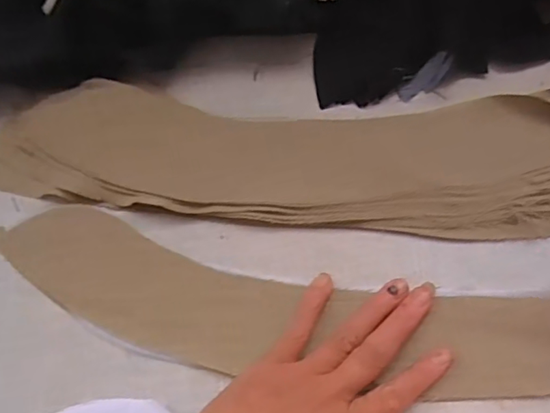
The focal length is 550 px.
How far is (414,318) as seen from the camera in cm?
29.3

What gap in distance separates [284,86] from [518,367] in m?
0.230

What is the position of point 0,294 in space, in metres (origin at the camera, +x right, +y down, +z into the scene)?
(-0.154, 0.053, 0.355)

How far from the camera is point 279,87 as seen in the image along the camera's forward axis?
0.374m

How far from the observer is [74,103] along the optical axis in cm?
37.8

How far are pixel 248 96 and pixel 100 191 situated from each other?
0.356ft

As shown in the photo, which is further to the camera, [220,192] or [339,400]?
[220,192]

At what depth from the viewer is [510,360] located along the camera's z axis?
11.16 inches

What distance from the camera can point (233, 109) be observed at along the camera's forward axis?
37.4 cm

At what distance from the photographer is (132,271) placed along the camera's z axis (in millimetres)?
344

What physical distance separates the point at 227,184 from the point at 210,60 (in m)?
0.094

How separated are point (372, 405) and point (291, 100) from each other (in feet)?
0.658

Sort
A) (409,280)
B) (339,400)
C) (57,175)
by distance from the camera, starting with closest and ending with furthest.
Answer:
(339,400) < (409,280) < (57,175)

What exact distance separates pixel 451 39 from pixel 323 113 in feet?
0.315

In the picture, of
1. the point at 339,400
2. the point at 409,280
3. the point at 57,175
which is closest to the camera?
the point at 339,400

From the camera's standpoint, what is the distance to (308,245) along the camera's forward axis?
1.092 ft

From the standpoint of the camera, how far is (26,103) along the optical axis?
0.389m

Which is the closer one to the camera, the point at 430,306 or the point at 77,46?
the point at 430,306

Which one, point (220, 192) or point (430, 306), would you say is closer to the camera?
point (430, 306)

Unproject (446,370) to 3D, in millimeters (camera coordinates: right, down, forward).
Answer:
(95, 92, 286)

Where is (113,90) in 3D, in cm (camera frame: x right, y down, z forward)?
(-9.6, -7.1, 37.7)

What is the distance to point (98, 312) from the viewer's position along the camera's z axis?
340mm

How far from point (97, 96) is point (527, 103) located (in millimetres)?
267
